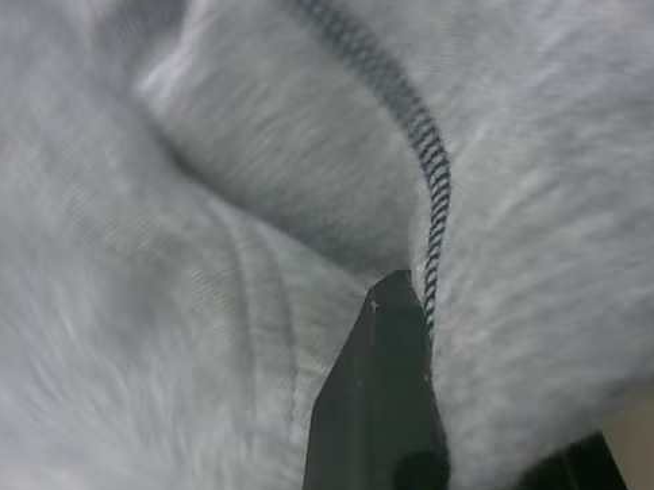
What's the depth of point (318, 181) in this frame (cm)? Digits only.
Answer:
8.6
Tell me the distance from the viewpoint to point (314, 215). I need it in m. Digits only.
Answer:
0.086
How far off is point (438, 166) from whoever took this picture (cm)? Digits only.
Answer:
7.8
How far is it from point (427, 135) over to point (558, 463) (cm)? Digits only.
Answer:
4.8
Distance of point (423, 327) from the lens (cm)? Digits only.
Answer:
6.8
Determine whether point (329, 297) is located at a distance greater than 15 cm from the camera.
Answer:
No
